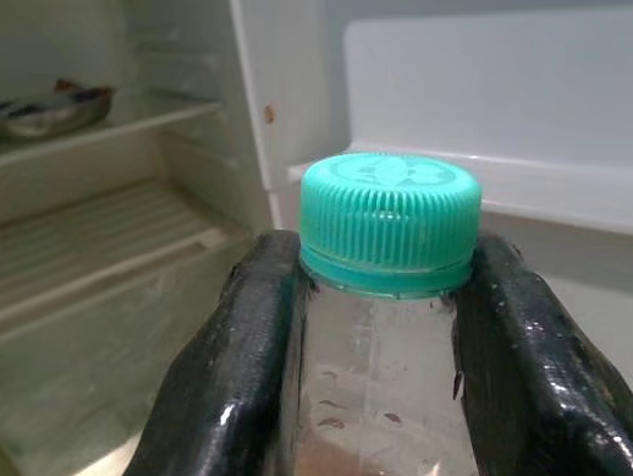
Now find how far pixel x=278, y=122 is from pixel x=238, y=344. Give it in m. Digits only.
0.37
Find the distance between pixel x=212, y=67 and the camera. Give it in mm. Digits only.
582
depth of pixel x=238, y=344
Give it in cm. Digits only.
6
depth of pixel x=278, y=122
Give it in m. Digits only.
0.42
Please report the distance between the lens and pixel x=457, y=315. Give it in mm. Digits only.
83
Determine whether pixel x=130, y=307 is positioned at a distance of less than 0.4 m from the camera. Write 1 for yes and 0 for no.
0
